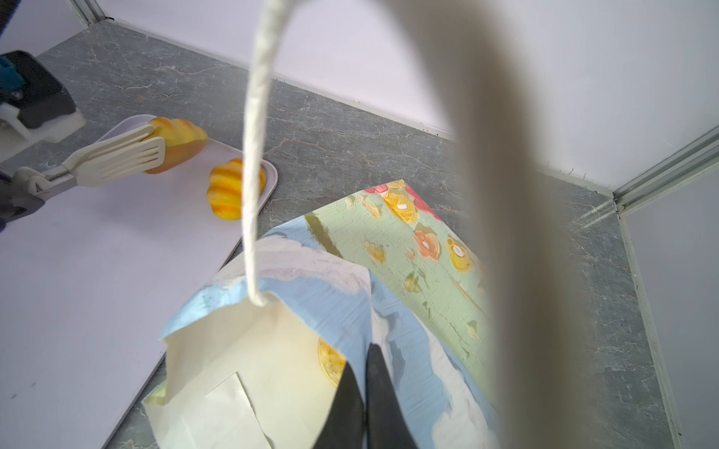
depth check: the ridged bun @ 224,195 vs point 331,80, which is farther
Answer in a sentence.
Point 331,80 is further.
